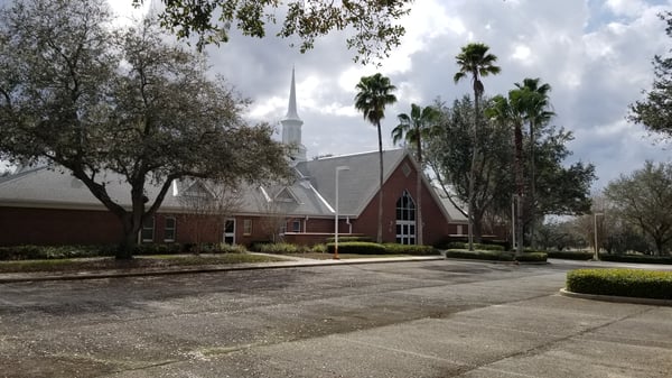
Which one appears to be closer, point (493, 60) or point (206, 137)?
point (206, 137)

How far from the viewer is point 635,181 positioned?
151 feet

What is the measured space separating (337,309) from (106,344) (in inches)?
211

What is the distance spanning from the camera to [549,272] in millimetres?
26250

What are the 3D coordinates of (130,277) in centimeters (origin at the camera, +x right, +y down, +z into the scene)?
(-718, 309, 1789)

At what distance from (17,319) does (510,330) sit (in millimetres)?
9246

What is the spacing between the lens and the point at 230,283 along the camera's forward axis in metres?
16.7

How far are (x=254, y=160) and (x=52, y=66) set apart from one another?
8274mm

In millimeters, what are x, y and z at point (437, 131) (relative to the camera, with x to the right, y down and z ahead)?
(7785, -4387, 39344)

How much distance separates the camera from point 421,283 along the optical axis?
18016 mm

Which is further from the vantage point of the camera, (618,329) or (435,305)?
(435,305)

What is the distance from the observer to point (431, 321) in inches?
408

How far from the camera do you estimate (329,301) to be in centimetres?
1295

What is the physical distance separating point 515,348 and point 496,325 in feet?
6.73

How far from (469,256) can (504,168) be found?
13.6 meters

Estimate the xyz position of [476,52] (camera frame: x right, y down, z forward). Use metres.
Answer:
(9.14, -8.89, 33.31)

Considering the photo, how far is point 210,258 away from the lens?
24.6 meters

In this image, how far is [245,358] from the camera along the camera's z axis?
22.9 feet

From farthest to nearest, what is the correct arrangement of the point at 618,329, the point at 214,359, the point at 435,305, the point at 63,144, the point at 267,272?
the point at 267,272 > the point at 63,144 > the point at 435,305 > the point at 618,329 > the point at 214,359

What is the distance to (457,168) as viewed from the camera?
44.4 metres

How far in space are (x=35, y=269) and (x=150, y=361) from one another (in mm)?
14332

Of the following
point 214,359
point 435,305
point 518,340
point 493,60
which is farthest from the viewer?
point 493,60

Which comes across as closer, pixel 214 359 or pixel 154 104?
pixel 214 359
